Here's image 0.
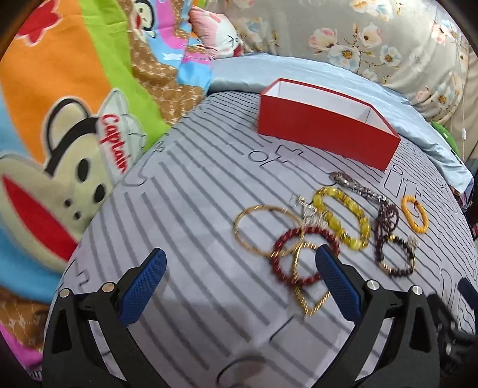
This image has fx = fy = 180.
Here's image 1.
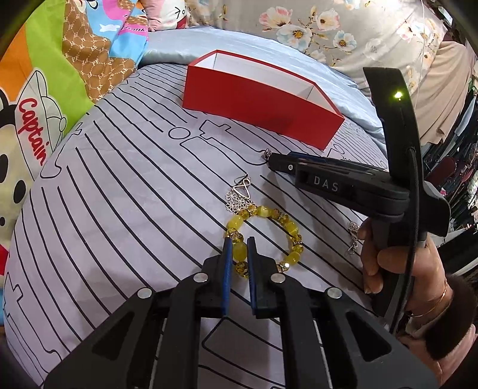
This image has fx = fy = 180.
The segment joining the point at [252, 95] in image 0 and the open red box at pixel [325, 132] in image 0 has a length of 25.4 centimeters.
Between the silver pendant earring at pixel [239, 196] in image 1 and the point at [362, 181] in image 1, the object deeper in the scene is the silver pendant earring at pixel [239, 196] in image 1.
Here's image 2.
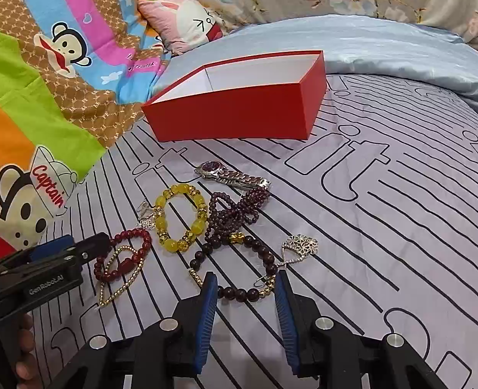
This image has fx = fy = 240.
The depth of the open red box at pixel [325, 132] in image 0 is 23.6 centimeters.
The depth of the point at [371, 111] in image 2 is 26.6 centimeters.
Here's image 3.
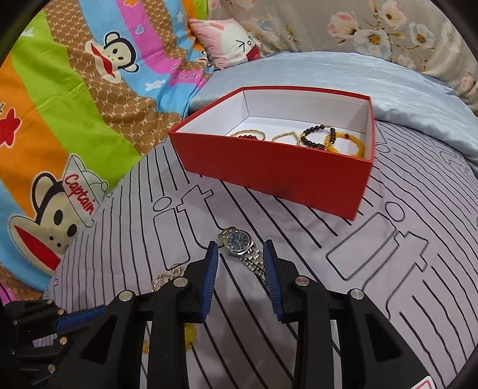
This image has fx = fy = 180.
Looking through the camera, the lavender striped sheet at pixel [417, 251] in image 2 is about 12.8 centimeters away.
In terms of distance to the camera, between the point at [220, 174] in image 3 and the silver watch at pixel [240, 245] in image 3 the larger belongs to the point at [220, 174] in image 3.
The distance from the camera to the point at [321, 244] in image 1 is 16.3 centimeters.
